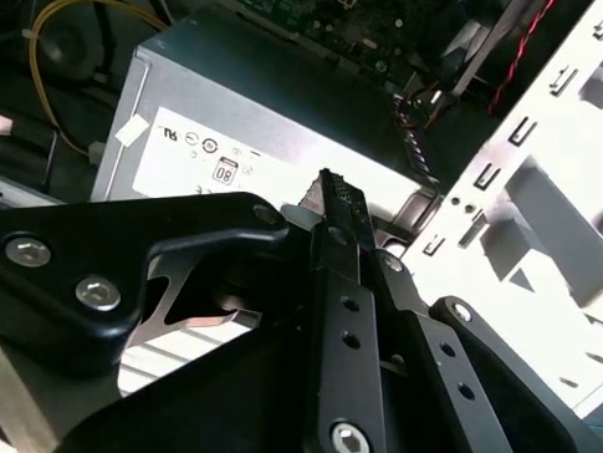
estimated depth of pixel [456, 208]	20.7 cm.
pixel [0, 75] camera depth	31.8 cm.
less depth (pixel [392, 133] vs pixel [178, 55])	Pixel [178, 55].
pixel [480, 422] distance to camera	7.8 cm.
pixel [341, 41] compared to pixel [412, 214], nearer	Pixel [412, 214].
